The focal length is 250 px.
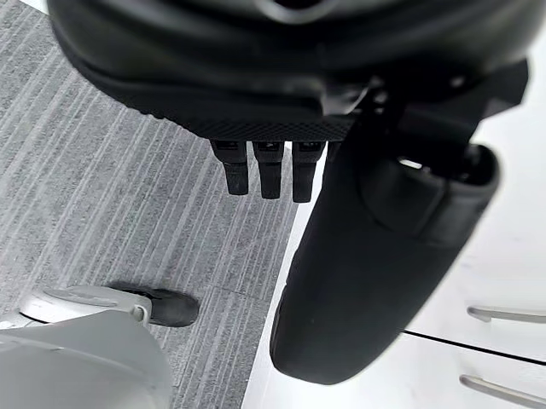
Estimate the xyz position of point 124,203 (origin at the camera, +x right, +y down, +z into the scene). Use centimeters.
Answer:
(-34.1, -2.6, 54.0)

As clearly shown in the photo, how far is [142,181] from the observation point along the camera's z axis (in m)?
0.561

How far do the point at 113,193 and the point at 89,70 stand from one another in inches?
22.94

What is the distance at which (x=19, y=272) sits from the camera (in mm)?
451

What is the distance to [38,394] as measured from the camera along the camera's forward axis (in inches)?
4.50

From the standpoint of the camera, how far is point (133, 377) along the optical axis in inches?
6.21

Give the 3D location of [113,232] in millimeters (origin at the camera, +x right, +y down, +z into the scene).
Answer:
(-355, 35, 525)

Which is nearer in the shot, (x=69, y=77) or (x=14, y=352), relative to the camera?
(x=14, y=352)

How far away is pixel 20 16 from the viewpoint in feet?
1.613

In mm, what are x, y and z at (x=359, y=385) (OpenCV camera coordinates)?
(99, 225, 334)

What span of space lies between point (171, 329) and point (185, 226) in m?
0.226

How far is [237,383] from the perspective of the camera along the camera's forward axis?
0.590 m

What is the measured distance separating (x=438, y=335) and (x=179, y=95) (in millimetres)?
329

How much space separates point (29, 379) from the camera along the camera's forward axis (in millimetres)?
118

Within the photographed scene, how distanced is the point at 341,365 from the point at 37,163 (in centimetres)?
65.5

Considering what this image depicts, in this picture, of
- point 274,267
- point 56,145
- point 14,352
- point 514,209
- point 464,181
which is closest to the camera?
point 464,181

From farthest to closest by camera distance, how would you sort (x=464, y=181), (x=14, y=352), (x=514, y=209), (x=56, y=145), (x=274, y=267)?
(x=274, y=267), (x=56, y=145), (x=514, y=209), (x=14, y=352), (x=464, y=181)

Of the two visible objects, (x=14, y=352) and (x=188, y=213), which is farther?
(x=188, y=213)

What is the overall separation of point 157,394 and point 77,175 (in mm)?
517

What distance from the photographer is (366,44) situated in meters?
0.041

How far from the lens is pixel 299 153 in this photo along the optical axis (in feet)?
0.406

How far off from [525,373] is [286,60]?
0.968ft
